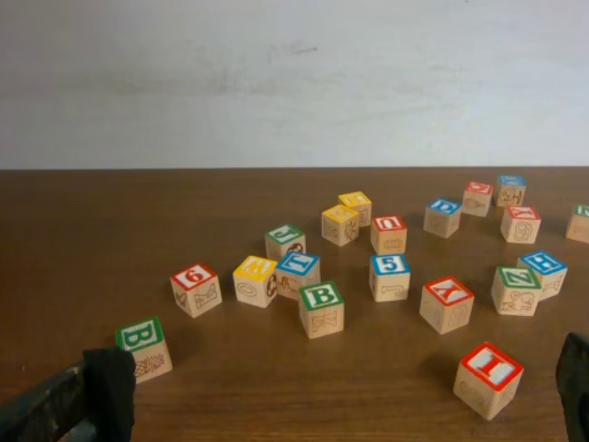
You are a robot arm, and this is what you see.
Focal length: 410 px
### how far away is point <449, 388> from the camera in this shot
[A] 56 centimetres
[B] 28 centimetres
[B] 28 centimetres

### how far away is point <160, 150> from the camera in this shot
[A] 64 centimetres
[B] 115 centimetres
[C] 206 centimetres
[A] 64 centimetres

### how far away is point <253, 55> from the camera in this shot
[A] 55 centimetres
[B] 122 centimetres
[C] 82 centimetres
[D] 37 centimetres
[A] 55 centimetres

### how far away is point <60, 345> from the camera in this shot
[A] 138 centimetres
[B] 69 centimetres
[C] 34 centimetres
[C] 34 centimetres

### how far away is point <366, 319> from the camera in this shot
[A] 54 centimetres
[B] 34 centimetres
[B] 34 centimetres

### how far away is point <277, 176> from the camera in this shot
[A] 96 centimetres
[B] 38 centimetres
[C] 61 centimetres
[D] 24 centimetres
[C] 61 centimetres

